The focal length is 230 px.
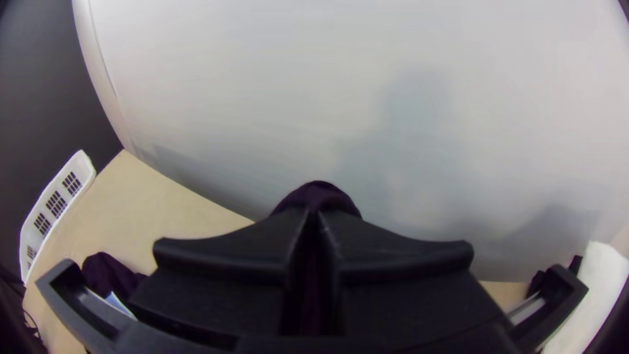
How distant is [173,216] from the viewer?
331mm

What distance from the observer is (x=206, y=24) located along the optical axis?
0.290m

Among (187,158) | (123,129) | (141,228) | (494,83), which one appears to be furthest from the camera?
(123,129)

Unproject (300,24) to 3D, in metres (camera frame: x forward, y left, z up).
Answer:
(0.242, 0.018, 0.152)

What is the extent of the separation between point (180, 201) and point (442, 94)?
448mm

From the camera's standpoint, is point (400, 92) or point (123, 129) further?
point (123, 129)

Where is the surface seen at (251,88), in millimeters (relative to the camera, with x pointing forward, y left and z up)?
(336, 99, 97)

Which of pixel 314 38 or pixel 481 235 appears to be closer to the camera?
pixel 314 38

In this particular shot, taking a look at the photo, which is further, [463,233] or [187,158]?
[187,158]

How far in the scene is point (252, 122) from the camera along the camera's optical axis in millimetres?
381

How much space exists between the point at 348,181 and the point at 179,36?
0.411 metres

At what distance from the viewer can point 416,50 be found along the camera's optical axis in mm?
206

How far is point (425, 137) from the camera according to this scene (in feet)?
0.868

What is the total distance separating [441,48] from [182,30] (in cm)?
41.0

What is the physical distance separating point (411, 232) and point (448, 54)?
1.063 ft

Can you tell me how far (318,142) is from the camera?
34.8 cm

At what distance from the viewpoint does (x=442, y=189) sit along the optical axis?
299mm

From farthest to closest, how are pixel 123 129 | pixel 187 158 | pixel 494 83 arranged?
1. pixel 123 129
2. pixel 187 158
3. pixel 494 83

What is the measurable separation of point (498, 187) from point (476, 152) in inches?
3.23

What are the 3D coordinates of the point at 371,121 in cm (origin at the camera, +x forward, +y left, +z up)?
(28.7, -7.3, 3.7)

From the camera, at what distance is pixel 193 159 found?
57.8cm

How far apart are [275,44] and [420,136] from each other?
0.224 meters

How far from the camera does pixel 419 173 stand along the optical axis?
301 mm
